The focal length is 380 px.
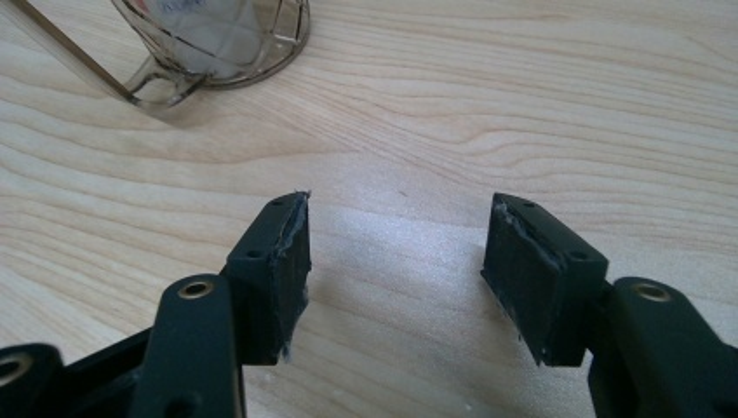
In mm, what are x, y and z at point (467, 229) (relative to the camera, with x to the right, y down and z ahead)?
(31, 6, 117)

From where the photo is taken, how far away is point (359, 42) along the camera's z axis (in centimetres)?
16.4

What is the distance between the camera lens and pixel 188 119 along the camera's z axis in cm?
15.2

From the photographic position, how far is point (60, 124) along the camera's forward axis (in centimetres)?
16.0

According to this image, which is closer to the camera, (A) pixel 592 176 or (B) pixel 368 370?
(B) pixel 368 370

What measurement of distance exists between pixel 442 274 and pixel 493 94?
0.242 ft

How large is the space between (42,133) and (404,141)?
0.152 meters

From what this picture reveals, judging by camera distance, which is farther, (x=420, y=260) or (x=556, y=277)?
(x=420, y=260)

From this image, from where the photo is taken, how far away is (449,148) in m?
0.132

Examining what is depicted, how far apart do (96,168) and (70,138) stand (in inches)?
0.95

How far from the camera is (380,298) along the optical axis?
10.9cm

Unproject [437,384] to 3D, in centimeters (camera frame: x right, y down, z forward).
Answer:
(1.8, 4.5, 9.7)

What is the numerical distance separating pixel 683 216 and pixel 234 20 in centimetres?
16.0

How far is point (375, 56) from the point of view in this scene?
0.158m

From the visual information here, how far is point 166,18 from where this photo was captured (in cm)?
12.9

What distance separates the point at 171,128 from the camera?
151mm

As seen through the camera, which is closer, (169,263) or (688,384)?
(688,384)
